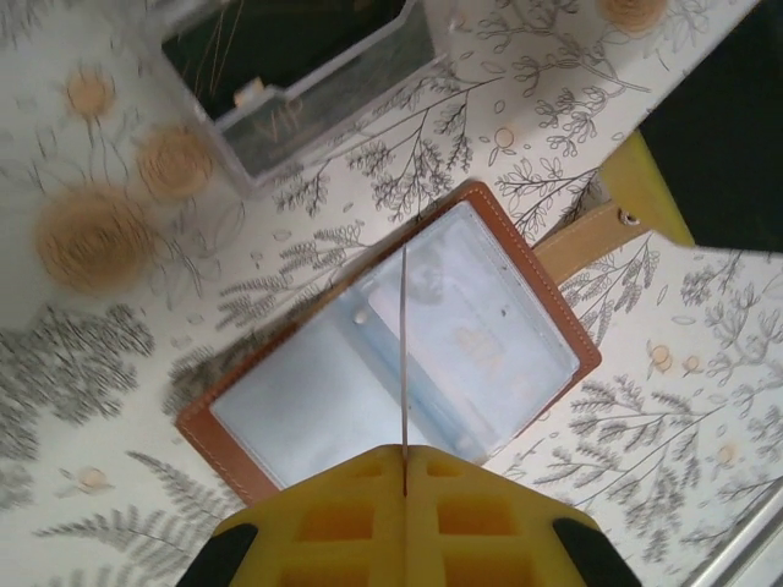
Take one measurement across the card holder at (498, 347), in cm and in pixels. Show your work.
Physical size: about 15.5 cm
Opposite edges: (253, 501), (541, 267)
Size in pixels = sqrt((541 - 253)^2 + (501 - 267)^2) = 371 px
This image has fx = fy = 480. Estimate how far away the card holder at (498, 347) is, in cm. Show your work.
Distance = focal length * physical size / size in pixels = 480 * 15.5 / 371 = 20.1 cm
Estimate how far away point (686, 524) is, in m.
0.247
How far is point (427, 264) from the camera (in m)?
0.197
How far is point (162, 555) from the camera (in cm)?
19.0
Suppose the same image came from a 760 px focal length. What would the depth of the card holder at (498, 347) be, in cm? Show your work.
Distance = focal length * physical size / size in pixels = 760 * 15.5 / 371 = 31.8 cm
